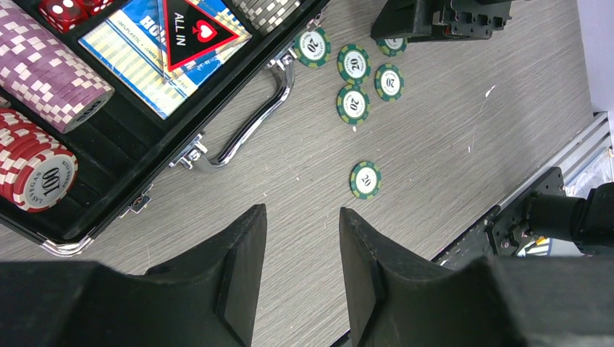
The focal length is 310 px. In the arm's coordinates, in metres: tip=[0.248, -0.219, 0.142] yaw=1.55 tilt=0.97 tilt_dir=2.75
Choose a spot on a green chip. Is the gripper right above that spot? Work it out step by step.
Green chip: pixel (352, 61)
Where the gripper would land: (231, 196)
Offset right in the picture: about 0.119 m
Offset up in the picture: about 0.131 m
Picture right, in the arm's axes = (cos(yaw), sin(yaw)) = (cos(1.55), sin(1.55)) = (0.021, 1.000)
Picture up, in the arm's axes = (-sin(yaw), cos(yaw)) = (-1.000, 0.021)
Move = offset right * picture right + offset up * picture up = 0.119 * (0.021, 1.000) + 0.131 * (-1.000, 0.021) = (-0.129, 0.122) m
Goal = tip + move = (0.248, -0.219) + (-0.129, 0.122) = (0.119, -0.097) m
Length of the move = sqrt((-0.129)^2 + 0.122^2) = 0.178 m
Lined up (within 0.02 m)? 0.178 >= 0.02, so no
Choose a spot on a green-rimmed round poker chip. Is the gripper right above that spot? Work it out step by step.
Green-rimmed round poker chip: pixel (352, 100)
Where the gripper would land: (231, 196)
Offset right in the picture: about 0.120 m
Offset up in the picture: about 0.093 m
Picture right, in the arm's axes = (cos(yaw), sin(yaw)) = (cos(1.55), sin(1.55)) = (0.021, 1.000)
Picture up, in the arm's axes = (-sin(yaw), cos(yaw)) = (-1.000, 0.021)
Move = offset right * picture right + offset up * picture up = 0.120 * (0.021, 1.000) + 0.093 * (-1.000, 0.021) = (-0.090, 0.122) m
Goal = tip + move = (0.248, -0.219) + (-0.090, 0.122) = (0.158, -0.097) m
Length of the move = sqrt((-0.090)^2 + 0.122^2) = 0.152 m
Lined up (within 0.02 m)? 0.152 >= 0.02, so no
